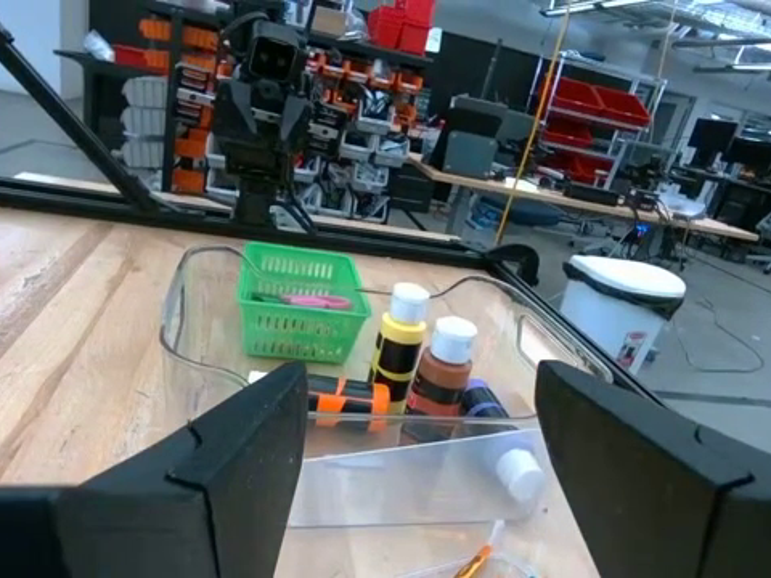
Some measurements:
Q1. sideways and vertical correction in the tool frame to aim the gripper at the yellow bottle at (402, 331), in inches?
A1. right: 0.5; down: 4.1

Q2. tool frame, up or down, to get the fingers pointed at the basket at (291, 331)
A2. down

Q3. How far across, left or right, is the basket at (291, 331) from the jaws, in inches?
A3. left: 3.0

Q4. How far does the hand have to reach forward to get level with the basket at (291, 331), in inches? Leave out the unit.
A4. 11.8

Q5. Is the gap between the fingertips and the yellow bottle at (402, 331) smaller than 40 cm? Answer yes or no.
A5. yes

